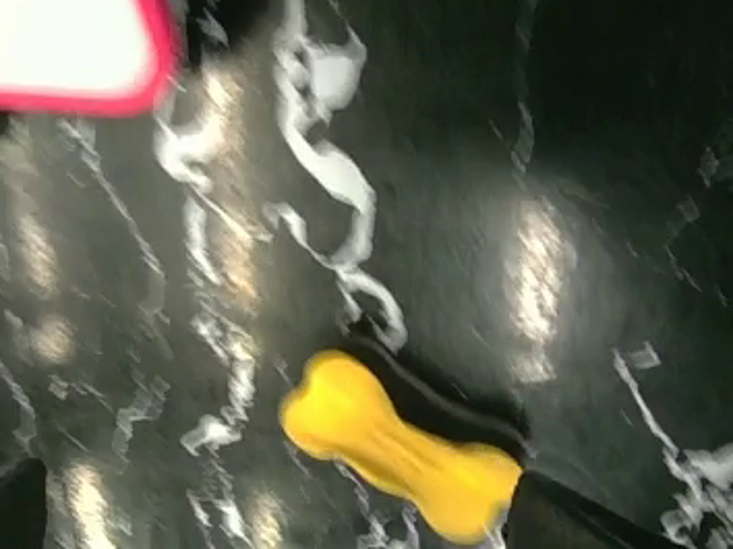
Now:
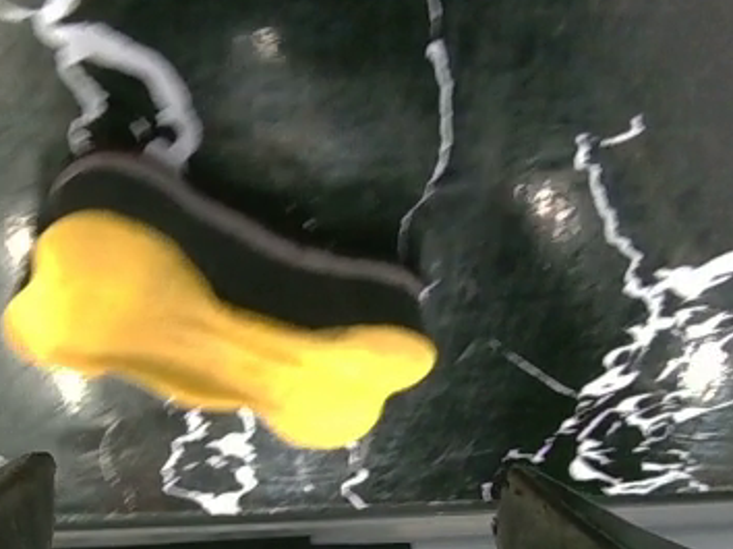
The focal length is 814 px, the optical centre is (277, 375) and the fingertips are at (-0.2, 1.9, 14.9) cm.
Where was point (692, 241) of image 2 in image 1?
[710, 442]
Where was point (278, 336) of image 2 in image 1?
[430, 445]
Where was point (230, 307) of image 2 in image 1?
[405, 423]
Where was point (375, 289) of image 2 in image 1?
[498, 435]
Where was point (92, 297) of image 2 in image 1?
[333, 405]
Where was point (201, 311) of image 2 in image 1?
[389, 423]
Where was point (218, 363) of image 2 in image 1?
[395, 460]
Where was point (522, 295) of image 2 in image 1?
[598, 461]
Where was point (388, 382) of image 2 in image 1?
[493, 491]
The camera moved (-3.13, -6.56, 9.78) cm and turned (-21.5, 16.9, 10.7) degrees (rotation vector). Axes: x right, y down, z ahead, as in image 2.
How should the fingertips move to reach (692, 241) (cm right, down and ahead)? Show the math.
In image 1: (710, 442)
Lens distortion: small
With the camera's turn undone = (710, 442) rotated by (21.5, -16.9, -10.7) degrees = (427, 80)
Parallax in x = 427 - 692 = -265 px
Pixels from centre = 427 - 277 = 150 px
Depth = (focal length * move right - pixels from centre * move ahead) / parallax = (814 * (-3.13) - 150 * 9.78) / (-265) = (-2547.82 - 1467) / (-265) = -4014.82 / (-265) = 15.2 cm
Right of the camera = (x - centre x) * depth / focal length = (692 - 277) * 15.2 / 814 = 7.7 cm
Down from the camera = (y - centre y) * depth / focal length = (241 - 375) * 15.2 / 814 = -2.5 cm
Offset = (right, down, depth) - fingertips = (7.7, -2.5, 15.2) - (-0.2, 1.9, 14.9) = (7.9, -4.4, 0.3) cm
Between the fingers? no
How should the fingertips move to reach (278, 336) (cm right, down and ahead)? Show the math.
In image 1: (430, 445)
Lens distortion: small
With the camera's turn undone = (430, 445) rotated by (21.5, -16.9, -10.7) degrees = (169, 125)
Parallax in y = 125 - 336 = -211 px
Pixels from centre = 125 - 375 = -250 px
Depth = (focal length * move down - pixels from centre * move ahead) / parallax = (814 * (-6.56) - (-250) * 9.78) / (-211) = (-5339.84 - (-2445)) / (-211) = -2894.84 / (-211) = 13.7 cm
Right of the camera = (x - centre x) * depth / focal length = (278 - 277) * 13.7 / 814 = 0.0 cm
Down from the camera = (y - centre y) * depth / focal length = (336 - 375) * 13.7 / 814 = -0.7 cm
Offset = (right, down, depth) - fingertips = (0.0, -0.7, 13.7) - (-0.2, 1.9, 14.9) = (0.2, -2.6, -1.2) cm
Between the fingers? no
